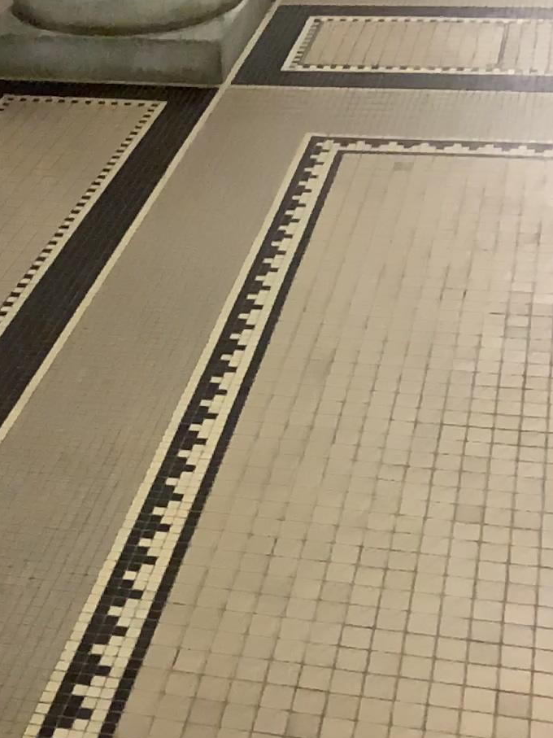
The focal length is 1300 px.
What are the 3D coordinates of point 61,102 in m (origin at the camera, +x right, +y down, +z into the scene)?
(-0.62, -0.76, 3.74)

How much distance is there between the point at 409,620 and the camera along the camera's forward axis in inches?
73.2

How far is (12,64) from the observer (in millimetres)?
3804

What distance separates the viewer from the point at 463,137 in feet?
11.0

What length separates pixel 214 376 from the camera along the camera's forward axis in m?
2.44

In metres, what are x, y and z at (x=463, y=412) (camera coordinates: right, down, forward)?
(0.33, 0.08, 2.31)

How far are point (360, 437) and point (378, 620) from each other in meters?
0.46

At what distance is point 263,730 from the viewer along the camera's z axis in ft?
5.54

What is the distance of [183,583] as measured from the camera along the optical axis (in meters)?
1.94

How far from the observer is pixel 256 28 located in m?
4.12

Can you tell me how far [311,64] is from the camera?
385 centimetres

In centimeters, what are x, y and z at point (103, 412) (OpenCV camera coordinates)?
(-31, 8, 234)

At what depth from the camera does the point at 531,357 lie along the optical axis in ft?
8.05
